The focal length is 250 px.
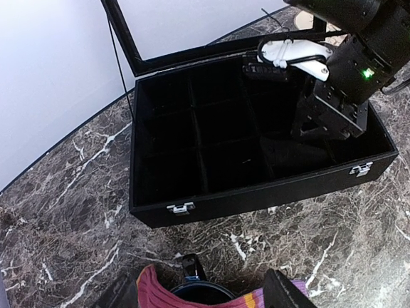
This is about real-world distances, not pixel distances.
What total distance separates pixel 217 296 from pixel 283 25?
0.610 m

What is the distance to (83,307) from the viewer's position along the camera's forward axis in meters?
0.286

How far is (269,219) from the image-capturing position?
31.6 centimetres

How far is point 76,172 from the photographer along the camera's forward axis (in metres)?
0.421

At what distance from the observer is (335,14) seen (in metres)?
0.134

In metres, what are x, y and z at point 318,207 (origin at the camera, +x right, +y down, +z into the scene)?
(0.158, 0.074, 0.310)

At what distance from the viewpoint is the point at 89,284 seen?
0.999 ft

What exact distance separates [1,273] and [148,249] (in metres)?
0.341

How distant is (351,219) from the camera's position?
29.0 cm

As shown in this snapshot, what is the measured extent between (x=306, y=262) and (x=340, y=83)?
0.219m

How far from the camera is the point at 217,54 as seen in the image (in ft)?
1.279

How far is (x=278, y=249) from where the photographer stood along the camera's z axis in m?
0.292

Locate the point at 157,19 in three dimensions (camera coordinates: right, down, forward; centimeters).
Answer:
(-8.7, -25.1, 40.1)

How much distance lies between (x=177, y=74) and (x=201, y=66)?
4.4 cm

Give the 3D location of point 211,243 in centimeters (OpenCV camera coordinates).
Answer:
(1.0, 12.0, 31.4)

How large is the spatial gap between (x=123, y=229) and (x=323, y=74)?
1.091 ft

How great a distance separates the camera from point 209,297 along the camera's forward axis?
223 millimetres

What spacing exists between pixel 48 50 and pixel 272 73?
1.236 feet

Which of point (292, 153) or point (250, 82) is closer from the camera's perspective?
point (292, 153)

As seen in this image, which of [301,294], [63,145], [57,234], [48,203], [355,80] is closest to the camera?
[301,294]

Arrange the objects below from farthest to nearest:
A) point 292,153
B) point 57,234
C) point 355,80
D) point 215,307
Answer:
point 57,234, point 292,153, point 215,307, point 355,80

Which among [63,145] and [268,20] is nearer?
[63,145]

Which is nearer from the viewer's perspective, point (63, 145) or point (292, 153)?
point (292, 153)
